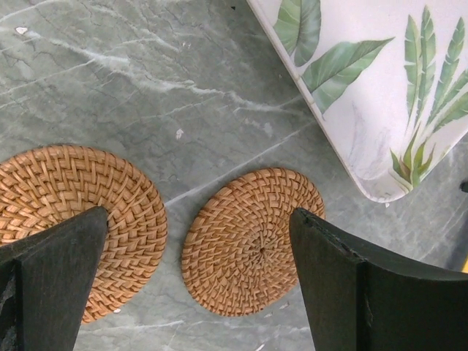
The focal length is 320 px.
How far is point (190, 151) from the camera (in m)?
0.169
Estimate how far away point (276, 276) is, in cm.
22.1
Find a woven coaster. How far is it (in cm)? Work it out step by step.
Position in the image: (238, 268)
Edge pixels: (220, 314), (278, 168)
Apparent span = √((278 − 220)² + (314 − 168)²) = 157 px
Actual span ≈ 10.5 cm
Distance from the camera = focal length × actual span / apparent span = 320 × 10.5 / 157 = 21.4 cm
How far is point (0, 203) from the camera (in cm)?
13.6
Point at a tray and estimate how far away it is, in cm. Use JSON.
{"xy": [400, 66], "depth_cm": 20.4}
